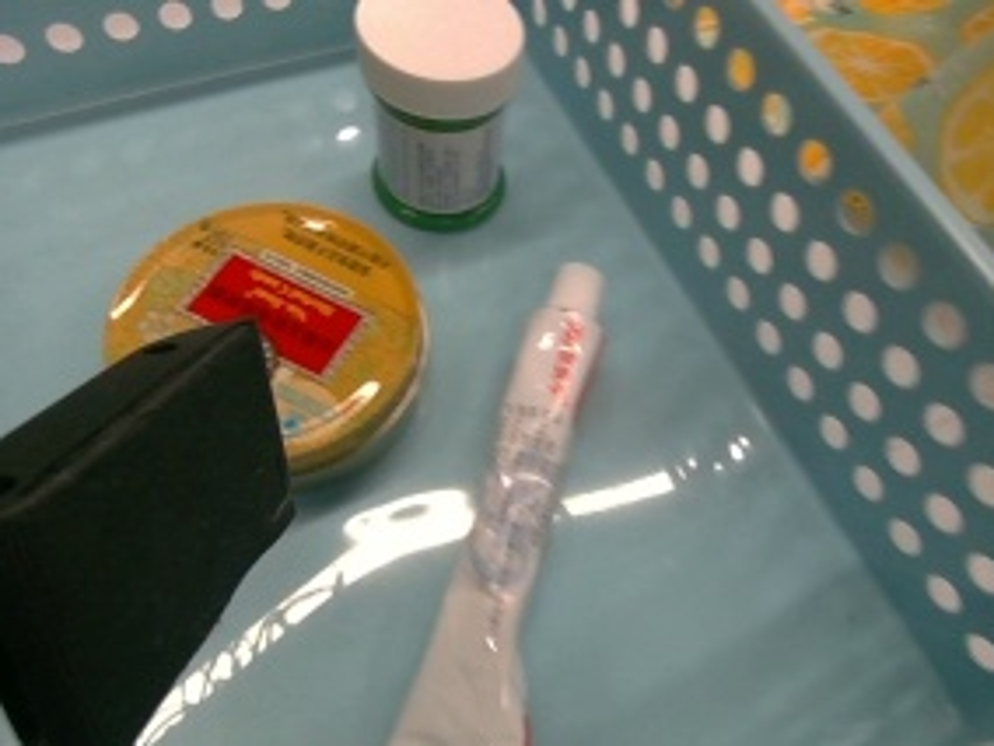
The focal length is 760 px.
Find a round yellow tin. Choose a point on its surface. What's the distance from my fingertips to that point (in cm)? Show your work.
Where the fingertips would meet: pixel (635, 387), depth: about 10.8 cm
Round yellow tin: pixel (288, 267), depth: about 18.0 cm
Ahead = object depth - fingertip depth = 18.0 - 10.8 = 7.2 cm
Right of the fingertips: about -7.9 cm
Down from the fingertips: about -3.2 cm
Distance = sqrt(ahead^2 + right^2 + down^2) = sqrt(7.2^2 + (-7.9)^2 + (-3.2)^2) = 11.2 cm
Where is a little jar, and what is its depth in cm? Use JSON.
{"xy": [439, 43], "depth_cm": 17.8}
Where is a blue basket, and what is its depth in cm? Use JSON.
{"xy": [831, 663], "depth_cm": 18.1}
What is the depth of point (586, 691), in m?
0.17
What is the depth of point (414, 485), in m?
0.19
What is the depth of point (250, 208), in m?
0.18
